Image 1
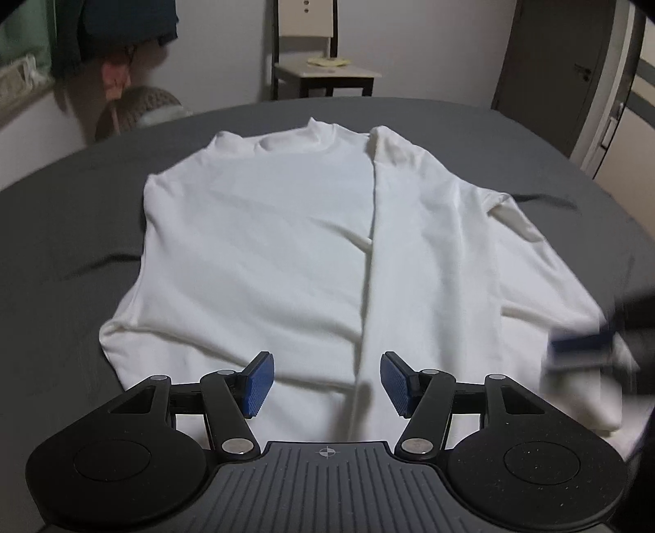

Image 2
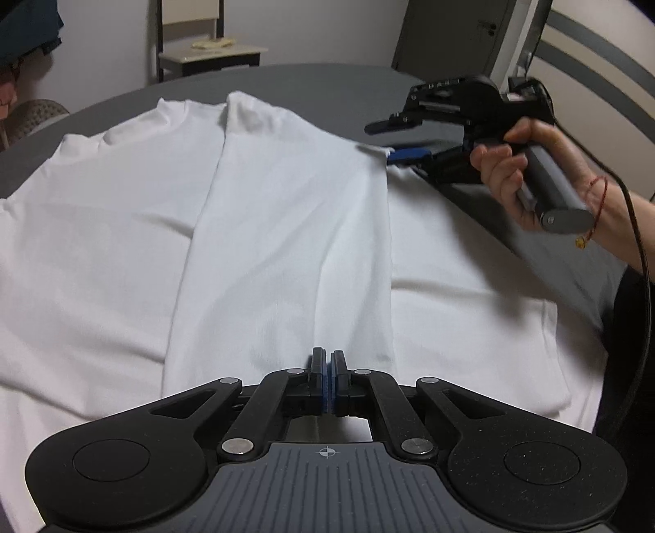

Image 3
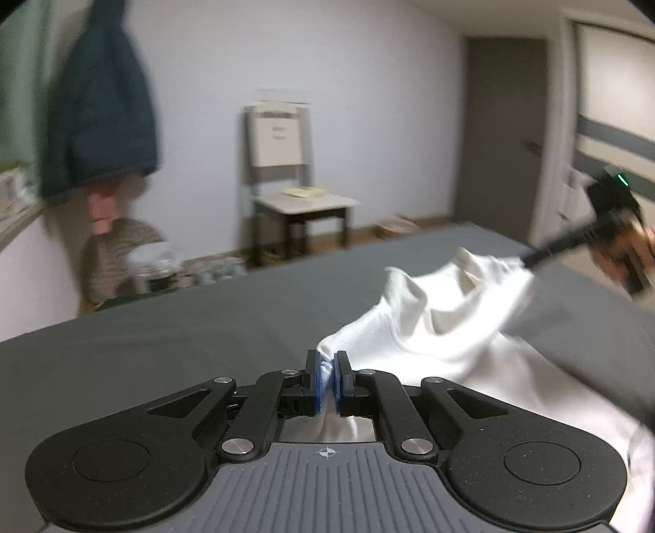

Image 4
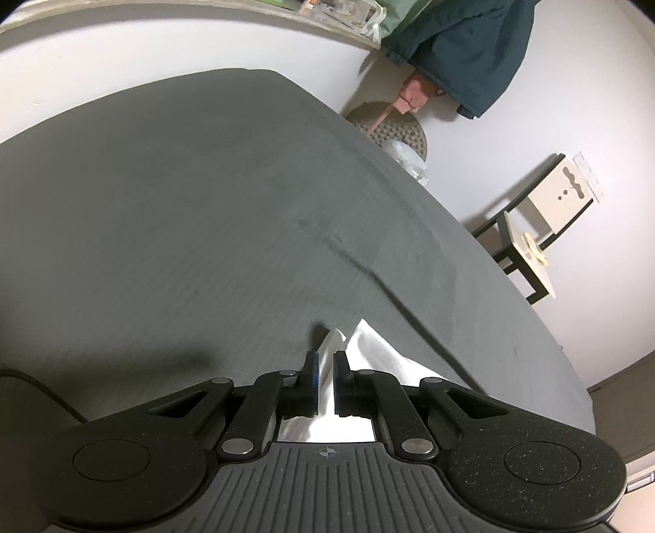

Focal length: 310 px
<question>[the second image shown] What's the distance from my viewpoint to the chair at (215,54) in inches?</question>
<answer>37.8</answer>
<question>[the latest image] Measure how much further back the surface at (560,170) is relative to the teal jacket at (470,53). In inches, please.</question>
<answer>12.8</answer>
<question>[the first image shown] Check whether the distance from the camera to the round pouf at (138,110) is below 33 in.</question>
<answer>no</answer>
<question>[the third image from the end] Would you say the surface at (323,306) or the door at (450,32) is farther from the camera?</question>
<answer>door at (450,32)</answer>
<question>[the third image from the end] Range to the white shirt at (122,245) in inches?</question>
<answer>7.2</answer>
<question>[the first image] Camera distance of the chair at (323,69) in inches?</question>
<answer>47.3</answer>
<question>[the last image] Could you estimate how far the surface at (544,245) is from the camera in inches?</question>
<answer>60.4</answer>
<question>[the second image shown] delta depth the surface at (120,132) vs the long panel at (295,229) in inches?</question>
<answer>2.0</answer>
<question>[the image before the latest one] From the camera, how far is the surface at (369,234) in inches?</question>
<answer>88.7</answer>
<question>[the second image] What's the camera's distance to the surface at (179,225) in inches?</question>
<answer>8.0</answer>
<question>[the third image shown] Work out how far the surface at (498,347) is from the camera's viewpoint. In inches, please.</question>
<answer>14.2</answer>
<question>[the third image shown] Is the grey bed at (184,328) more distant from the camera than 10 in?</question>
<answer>yes</answer>
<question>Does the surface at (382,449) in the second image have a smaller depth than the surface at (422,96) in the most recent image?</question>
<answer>yes</answer>
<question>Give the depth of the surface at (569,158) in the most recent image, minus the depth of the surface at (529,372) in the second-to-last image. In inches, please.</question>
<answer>37.0</answer>
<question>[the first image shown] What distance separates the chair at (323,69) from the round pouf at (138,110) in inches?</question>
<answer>37.8</answer>
